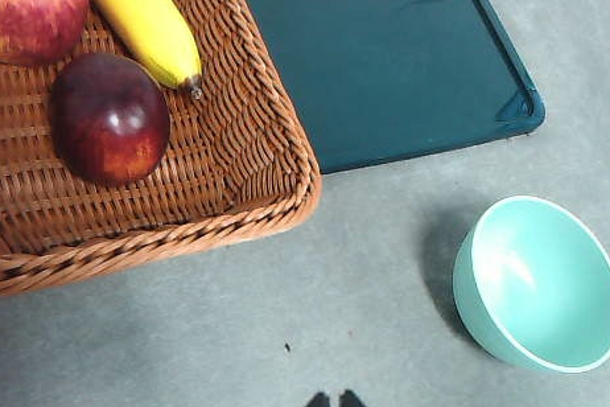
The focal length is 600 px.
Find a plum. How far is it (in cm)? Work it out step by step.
Position in the image: (110, 119)
Edge pixels: (109, 53), (109, 185)
Size in the image = 185 - 53 = 132 px
True size ≈ 6.6 cm
Depth = focal length · true size / size in the image = 600 · 6.6 / 132 = 30.0 cm
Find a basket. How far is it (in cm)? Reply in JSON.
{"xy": [248, 210], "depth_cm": 31.2}
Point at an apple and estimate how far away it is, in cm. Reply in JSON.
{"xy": [15, 1], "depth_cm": 29.5}
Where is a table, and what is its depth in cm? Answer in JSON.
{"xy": [168, 383], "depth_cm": 32.3}
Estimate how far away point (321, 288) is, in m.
0.383
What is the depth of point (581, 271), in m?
0.432
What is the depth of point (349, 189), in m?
0.422
